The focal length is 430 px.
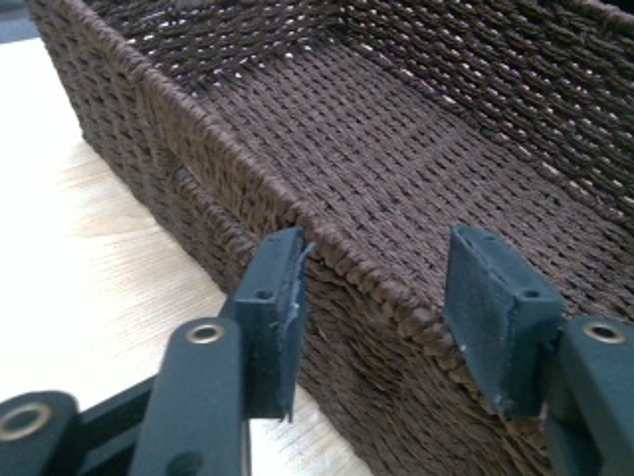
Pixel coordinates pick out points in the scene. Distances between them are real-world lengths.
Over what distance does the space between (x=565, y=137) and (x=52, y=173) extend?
350mm

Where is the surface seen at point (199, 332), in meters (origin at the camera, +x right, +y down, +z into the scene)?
(-0.019, 0.015, 0.070)

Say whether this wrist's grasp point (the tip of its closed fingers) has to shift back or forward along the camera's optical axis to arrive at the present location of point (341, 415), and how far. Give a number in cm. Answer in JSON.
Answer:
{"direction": "forward", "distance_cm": 7.4}

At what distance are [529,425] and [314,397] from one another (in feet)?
0.435

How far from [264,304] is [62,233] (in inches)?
9.00

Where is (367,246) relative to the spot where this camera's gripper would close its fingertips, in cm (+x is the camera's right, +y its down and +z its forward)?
(1.7, -0.2, 14.9)

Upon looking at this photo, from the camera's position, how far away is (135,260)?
247 mm

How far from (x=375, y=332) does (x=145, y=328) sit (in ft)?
0.485

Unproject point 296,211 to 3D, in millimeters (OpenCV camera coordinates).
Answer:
(-6, -8, 124)

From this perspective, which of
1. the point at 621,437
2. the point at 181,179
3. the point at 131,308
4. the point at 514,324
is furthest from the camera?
the point at 131,308

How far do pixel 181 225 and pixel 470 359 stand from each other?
0.182m

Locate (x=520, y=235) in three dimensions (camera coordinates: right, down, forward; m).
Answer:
(0.133, -0.002, 0.277)

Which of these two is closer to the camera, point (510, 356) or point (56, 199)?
point (510, 356)

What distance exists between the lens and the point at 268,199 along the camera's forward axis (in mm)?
138

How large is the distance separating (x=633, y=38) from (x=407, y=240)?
0.181 metres

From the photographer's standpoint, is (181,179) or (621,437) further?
(181,179)

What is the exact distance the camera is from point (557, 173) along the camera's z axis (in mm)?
309

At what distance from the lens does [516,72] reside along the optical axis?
307 millimetres

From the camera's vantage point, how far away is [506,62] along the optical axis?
0.310m

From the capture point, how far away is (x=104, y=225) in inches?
10.29

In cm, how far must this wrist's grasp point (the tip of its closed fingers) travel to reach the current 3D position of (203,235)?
12.2

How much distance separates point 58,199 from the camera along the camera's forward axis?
270mm

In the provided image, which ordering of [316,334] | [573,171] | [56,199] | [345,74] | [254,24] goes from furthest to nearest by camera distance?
[345,74] > [254,24] > [573,171] > [56,199] > [316,334]

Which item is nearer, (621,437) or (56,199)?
(621,437)

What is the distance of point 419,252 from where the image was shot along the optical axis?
262 millimetres

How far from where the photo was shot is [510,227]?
281mm

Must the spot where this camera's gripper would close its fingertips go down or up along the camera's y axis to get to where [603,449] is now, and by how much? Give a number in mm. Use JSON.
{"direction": "down", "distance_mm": 19}
